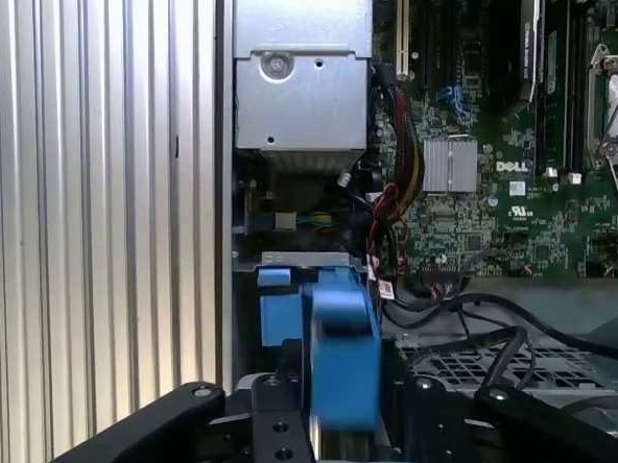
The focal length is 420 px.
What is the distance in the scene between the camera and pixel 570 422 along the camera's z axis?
0.298 ft

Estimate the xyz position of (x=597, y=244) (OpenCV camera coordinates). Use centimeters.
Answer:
(24.3, 1.1, 34.6)

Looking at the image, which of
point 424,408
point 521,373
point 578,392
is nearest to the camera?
point 424,408

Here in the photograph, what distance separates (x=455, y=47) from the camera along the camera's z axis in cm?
33.6

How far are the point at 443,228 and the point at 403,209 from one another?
2.88 inches

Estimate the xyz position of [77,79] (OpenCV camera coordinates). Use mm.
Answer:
(-201, -132, 354)

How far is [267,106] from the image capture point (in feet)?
0.640

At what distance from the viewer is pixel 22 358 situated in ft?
1.179

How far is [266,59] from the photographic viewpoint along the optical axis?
19.5 centimetres

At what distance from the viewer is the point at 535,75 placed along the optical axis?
272 mm

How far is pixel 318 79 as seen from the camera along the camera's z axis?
195mm

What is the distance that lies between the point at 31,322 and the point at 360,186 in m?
0.309

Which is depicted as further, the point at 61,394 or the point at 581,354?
the point at 61,394

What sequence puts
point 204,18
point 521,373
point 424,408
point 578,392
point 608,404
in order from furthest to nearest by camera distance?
point 204,18 → point 521,373 → point 578,392 → point 608,404 → point 424,408

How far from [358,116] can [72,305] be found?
1.006 ft

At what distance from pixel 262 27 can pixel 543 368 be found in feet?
0.988

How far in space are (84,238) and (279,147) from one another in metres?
0.247

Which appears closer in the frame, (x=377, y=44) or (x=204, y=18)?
(x=377, y=44)

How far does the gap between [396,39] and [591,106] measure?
0.172 meters

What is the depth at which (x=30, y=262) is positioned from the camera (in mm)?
356

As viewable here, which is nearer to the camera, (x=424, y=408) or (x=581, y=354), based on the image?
(x=424, y=408)

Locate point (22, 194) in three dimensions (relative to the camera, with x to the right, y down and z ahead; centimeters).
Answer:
(-25.0, -3.2, 35.5)

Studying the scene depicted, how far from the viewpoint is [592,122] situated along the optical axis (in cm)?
34.0
